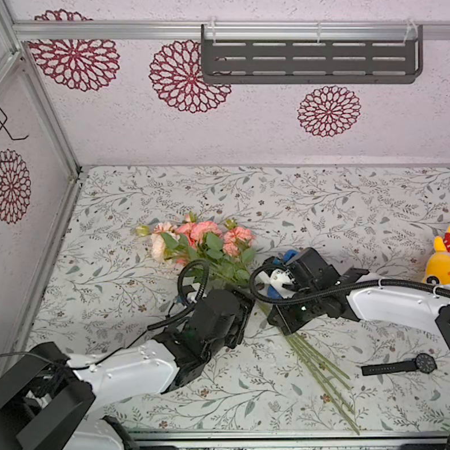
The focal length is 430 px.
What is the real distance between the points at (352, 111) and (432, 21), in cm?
28.8
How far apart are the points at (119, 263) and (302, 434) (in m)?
0.56
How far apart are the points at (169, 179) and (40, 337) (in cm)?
51.4
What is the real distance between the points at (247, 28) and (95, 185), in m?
0.61
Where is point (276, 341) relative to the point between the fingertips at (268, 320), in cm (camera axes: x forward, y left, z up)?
0.2, -1.6, -4.6
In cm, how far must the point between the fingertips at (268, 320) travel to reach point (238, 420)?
20.1
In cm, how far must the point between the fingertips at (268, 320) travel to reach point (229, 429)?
22.1
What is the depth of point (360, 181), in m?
1.21
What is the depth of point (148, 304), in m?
0.96
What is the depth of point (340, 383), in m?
0.83
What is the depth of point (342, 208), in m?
1.15
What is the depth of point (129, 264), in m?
1.03
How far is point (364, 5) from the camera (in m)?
0.93
